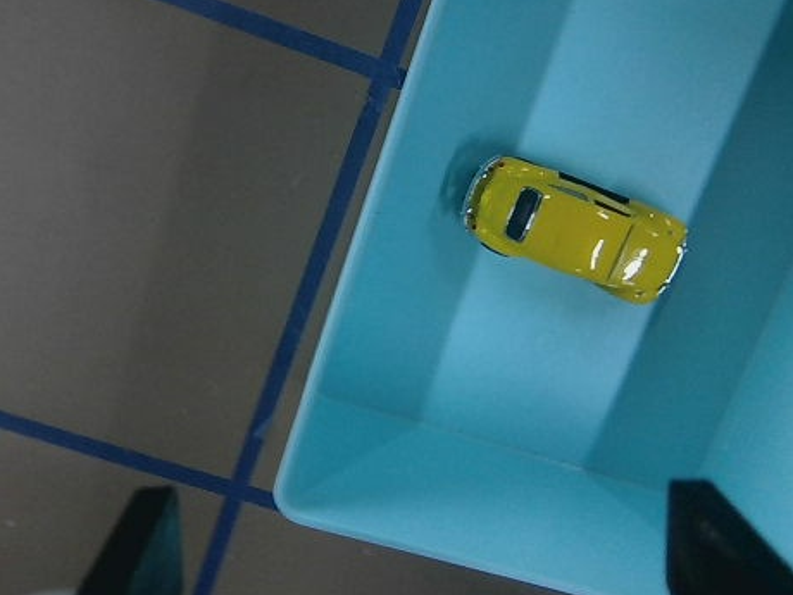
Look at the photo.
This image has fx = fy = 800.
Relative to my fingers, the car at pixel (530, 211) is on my right.
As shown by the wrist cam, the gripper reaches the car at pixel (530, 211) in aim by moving up.
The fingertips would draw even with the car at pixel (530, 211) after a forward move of 8.4 in.
